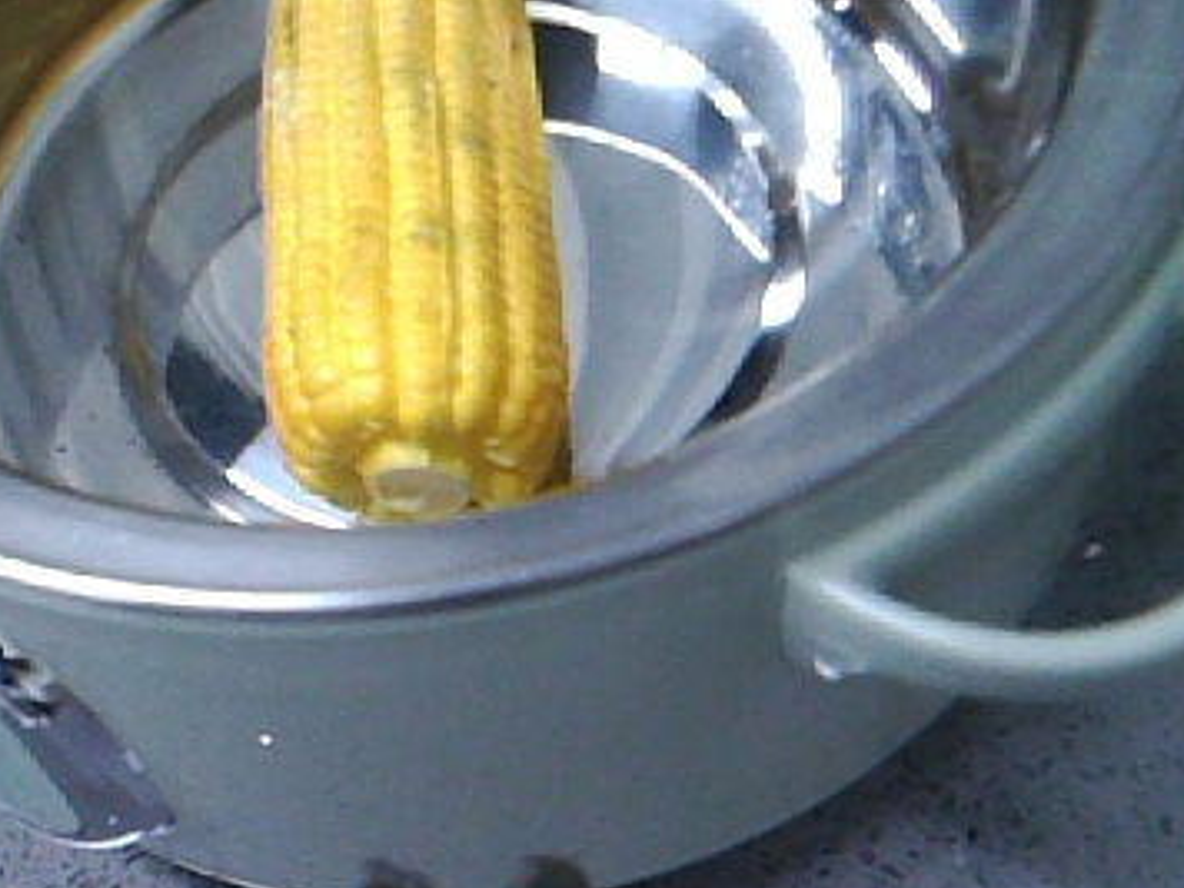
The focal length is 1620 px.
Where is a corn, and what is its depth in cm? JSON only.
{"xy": [420, 374], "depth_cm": 24.4}
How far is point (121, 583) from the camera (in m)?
0.195
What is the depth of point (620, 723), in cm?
21.9
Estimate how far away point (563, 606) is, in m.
0.189
